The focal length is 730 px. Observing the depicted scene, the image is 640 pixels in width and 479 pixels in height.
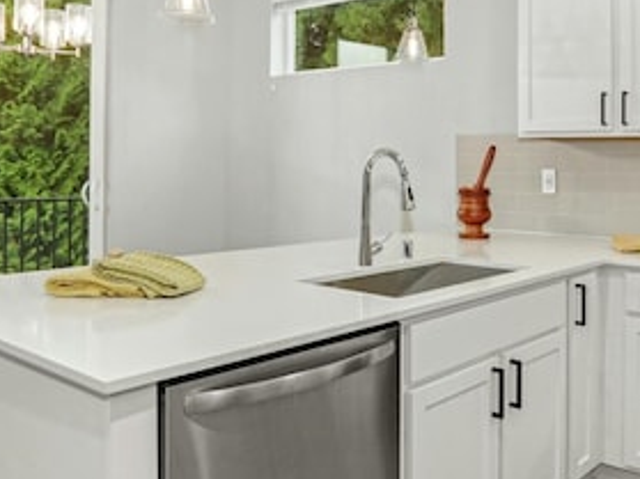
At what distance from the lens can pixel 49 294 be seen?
7.00ft

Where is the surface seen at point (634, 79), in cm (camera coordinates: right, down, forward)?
(130, -66, 282)

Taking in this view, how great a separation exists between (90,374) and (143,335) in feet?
0.92

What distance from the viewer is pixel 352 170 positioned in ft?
15.2

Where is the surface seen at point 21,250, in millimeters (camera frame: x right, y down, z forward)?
(-1835, 43, 5222)

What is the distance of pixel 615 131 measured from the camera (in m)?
2.90

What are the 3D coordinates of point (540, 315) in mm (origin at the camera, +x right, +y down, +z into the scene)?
(741, 257, 2407)

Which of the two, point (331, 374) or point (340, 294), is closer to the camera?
point (331, 374)

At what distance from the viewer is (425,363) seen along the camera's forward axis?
1.96 meters

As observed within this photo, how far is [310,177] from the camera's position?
491cm

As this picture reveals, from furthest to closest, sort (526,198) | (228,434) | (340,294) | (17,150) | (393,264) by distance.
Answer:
(17,150) → (526,198) → (393,264) → (340,294) → (228,434)

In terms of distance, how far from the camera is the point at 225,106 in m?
5.51

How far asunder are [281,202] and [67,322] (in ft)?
11.0

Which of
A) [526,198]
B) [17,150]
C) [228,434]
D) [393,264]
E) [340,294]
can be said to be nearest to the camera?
[228,434]

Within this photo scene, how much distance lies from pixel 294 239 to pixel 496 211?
5.55ft

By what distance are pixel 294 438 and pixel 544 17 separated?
2.27 m

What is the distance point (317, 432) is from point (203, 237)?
3.87 m

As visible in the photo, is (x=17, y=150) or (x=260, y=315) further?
(x=17, y=150)

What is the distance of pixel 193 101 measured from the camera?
5.34 m

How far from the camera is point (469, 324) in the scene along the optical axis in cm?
210

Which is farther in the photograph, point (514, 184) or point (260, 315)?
point (514, 184)

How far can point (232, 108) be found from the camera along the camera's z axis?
548 cm

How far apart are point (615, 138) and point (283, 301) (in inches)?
72.1
